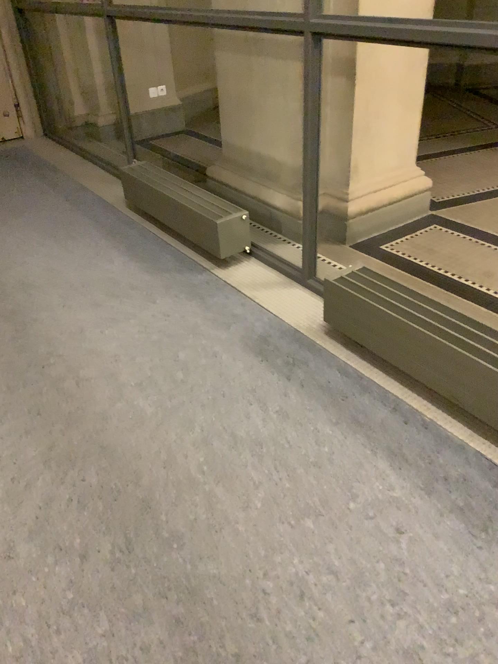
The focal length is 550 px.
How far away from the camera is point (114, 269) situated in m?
3.03

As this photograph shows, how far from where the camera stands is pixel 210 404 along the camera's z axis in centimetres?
204

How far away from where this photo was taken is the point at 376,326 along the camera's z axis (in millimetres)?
2039

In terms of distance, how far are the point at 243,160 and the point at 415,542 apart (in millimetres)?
2634

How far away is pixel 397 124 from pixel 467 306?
1223mm

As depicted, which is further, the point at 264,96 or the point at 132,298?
the point at 264,96

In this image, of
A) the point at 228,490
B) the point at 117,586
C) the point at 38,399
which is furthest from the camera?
the point at 38,399

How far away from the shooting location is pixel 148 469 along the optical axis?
1.79 metres

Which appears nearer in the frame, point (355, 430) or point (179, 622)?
point (179, 622)

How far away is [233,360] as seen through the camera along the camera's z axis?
7.42 feet

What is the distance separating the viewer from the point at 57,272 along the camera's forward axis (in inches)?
120

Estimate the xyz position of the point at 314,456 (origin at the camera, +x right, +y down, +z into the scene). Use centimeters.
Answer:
(22, 43, 180)

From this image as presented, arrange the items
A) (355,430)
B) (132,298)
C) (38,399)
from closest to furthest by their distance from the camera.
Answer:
(355,430)
(38,399)
(132,298)

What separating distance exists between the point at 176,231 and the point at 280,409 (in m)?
1.62

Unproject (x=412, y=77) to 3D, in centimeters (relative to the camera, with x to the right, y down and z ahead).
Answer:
(90, -135, 301)

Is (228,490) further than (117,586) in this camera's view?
Yes

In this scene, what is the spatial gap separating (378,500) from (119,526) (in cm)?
77

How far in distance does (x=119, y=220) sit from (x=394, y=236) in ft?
5.77

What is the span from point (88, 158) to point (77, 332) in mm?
2866

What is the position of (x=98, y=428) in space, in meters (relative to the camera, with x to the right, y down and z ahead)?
(-0.53, 0.37, 1.96)

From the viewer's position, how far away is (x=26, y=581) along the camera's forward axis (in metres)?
1.49

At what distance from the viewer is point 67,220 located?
3689 mm

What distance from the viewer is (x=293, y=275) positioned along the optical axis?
2865 mm
